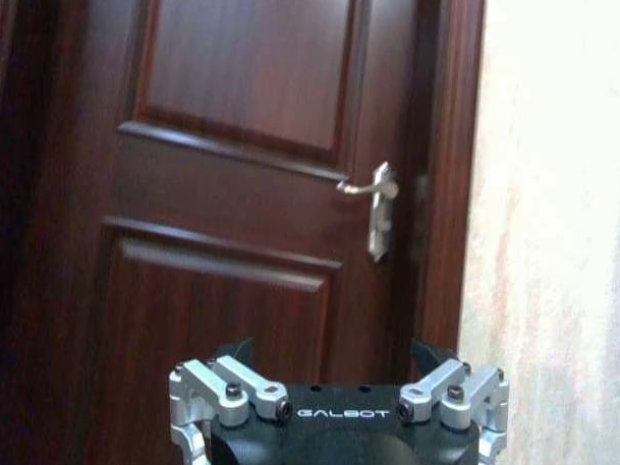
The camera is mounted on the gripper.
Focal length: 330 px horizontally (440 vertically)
**Question:** Distance of the dark door at (241, 192) relative to the point at (188, 339)? Roughly is fine.
**Answer:** 9in

**Question:** Judging from the image, how far is the point at (462, 156) from the point at (463, 65)? Roughly is fine.
**Answer:** 5in

**Question:** Please tell me the depth of the dark door at (241, 192) as seen from the camera. Roughly is fine.
**Answer:** 25in

